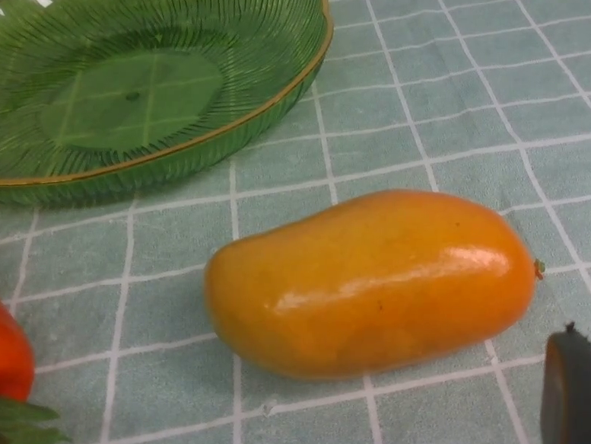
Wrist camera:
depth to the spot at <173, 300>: 300 mm
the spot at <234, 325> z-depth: 238 mm
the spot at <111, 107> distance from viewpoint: 424 mm
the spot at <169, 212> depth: 344 mm
